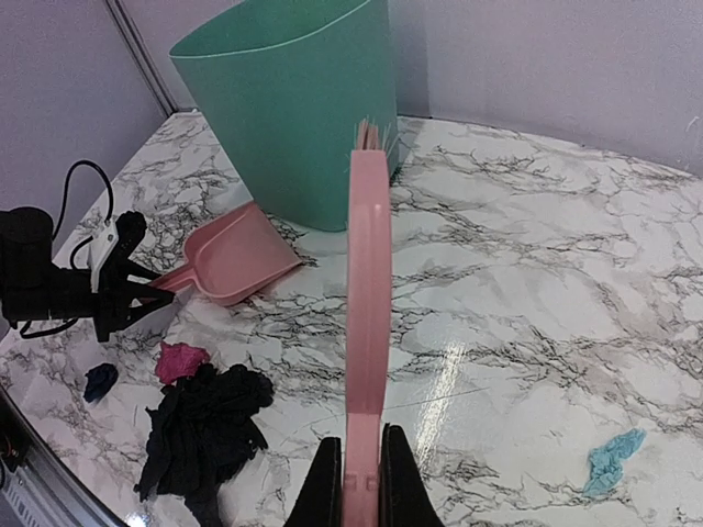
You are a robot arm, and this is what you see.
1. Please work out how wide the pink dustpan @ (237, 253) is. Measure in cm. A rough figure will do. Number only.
15
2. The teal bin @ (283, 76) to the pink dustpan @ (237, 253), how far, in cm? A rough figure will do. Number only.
25
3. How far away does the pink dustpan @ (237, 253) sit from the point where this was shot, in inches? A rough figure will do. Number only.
19
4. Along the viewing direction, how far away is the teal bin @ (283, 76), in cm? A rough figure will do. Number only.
29
